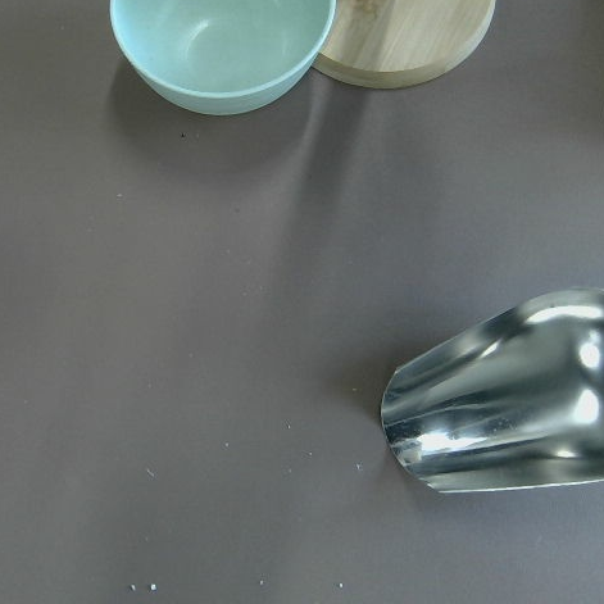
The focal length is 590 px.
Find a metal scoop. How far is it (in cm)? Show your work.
Location: (514, 393)
Edge pixels: (501, 314), (514, 489)
Apparent span = sqrt((514 - 501)**2 + (489 - 314)**2) = 175 px
True span ~ 9.3 cm
Depth = focal length * true span / apparent span = 590 * 9.3 / 175 = 31.4 cm
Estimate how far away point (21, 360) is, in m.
0.364
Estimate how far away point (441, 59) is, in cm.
38.4
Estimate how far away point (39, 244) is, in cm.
38.2
